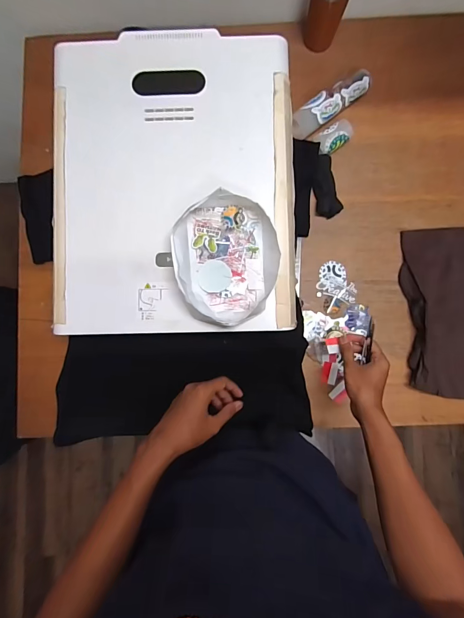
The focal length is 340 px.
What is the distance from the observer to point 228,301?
0.549m

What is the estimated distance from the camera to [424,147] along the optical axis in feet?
2.432

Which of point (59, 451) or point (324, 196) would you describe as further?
point (59, 451)

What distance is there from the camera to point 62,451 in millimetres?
1452

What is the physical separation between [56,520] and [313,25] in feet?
6.291

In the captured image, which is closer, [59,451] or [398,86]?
[398,86]

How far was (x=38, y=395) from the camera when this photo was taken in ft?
2.326

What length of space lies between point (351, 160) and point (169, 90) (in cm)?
39.3

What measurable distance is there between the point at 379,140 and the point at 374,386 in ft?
1.815

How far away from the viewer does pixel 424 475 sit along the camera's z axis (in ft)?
4.701

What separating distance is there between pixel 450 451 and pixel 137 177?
63.56 inches

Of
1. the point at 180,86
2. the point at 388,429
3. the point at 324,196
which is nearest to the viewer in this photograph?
the point at 388,429

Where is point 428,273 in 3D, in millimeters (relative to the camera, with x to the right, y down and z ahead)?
(396, -72, 680)

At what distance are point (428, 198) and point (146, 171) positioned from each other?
591 millimetres

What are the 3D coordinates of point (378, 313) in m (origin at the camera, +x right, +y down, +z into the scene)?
(0.310, 0.009, 0.715)

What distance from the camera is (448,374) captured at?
2.194 feet

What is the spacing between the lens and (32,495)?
1453 millimetres

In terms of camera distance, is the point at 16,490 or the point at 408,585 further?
the point at 16,490

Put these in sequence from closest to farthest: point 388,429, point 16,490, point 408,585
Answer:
point 408,585
point 388,429
point 16,490

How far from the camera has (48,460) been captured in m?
1.446

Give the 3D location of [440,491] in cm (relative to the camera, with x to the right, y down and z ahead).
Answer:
(88.2, 77.5, 143.1)

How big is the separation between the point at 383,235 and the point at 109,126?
0.575 meters

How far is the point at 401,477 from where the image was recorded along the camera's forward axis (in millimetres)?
461
